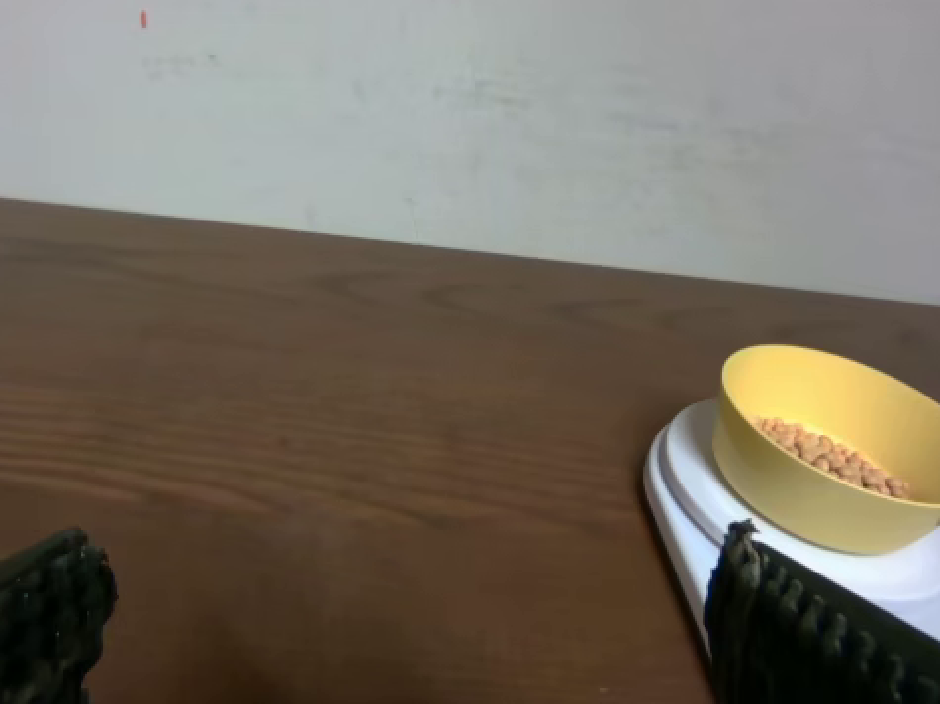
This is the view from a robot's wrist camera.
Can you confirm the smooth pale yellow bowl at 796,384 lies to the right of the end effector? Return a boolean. True
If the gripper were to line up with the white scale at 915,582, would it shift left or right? Right.
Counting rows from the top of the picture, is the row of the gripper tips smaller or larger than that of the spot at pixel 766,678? Smaller.
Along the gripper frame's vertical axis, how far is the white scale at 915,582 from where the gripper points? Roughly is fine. 143 mm down.
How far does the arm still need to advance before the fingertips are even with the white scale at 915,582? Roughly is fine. 136 mm.
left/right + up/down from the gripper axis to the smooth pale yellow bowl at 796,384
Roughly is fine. 212 mm right, 102 mm down.
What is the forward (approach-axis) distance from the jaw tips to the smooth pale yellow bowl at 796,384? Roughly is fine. 241 mm.
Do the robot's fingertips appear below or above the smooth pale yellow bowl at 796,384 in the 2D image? Below.
